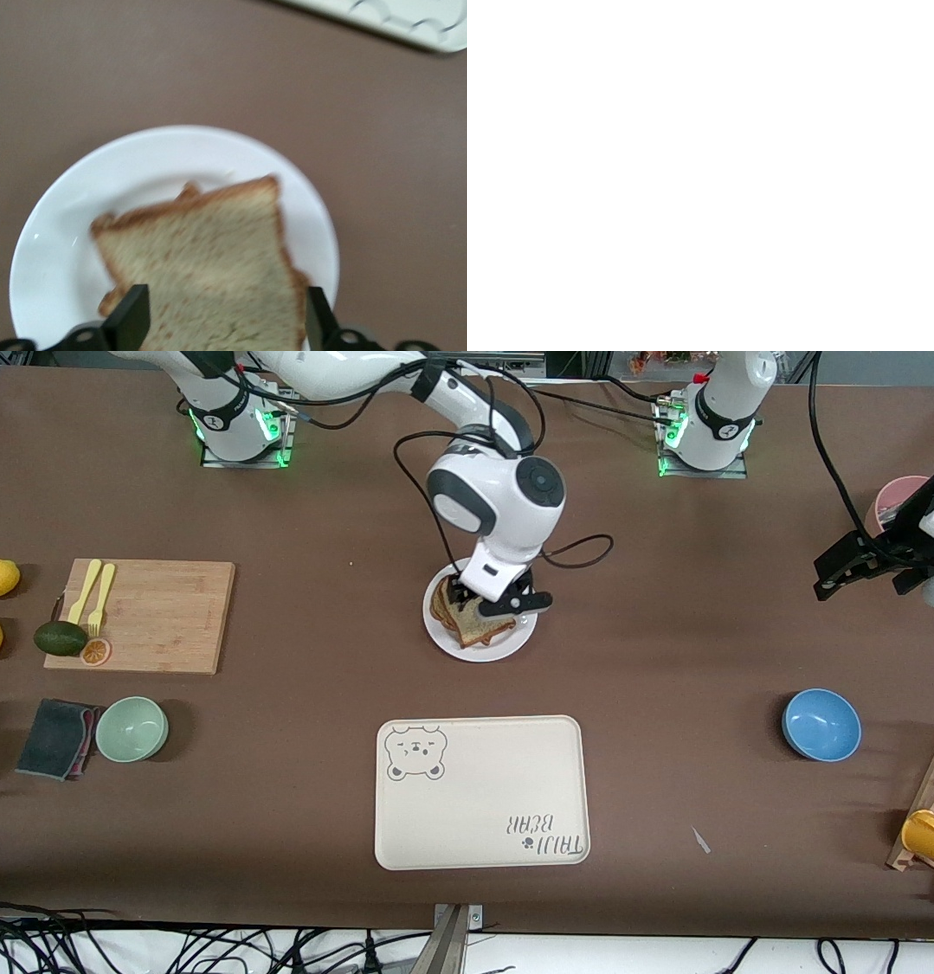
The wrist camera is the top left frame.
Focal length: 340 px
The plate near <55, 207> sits 224 mm from the camera.
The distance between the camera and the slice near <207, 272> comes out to 206 mm.
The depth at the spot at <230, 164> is 242 mm.
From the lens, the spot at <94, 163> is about 223 mm away.
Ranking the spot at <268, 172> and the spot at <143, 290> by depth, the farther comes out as the spot at <268, 172>.
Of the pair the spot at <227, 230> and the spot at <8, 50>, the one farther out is the spot at <8, 50>.
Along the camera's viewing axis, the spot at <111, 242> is 200 mm out.
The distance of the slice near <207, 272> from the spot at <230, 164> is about 78 mm.
